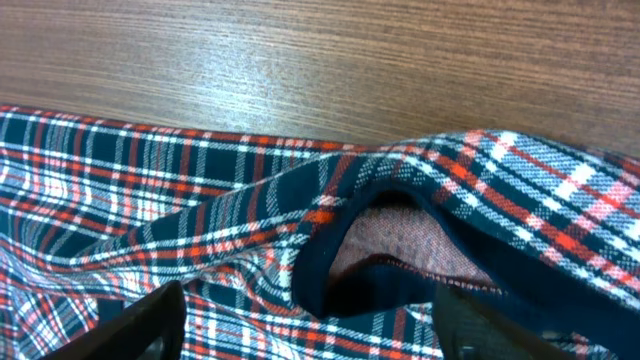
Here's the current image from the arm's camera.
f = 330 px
Input: State the lateral offset of the plaid at column 143, row 205 with respect to the gripper tips.
Output: 11.7 centimeters to the left, approximately.
Input: Advance the TCP 20 centimeters along its approach direction: would it remain short of the plaid at column 143, row 205? (Y/N)
Output: N
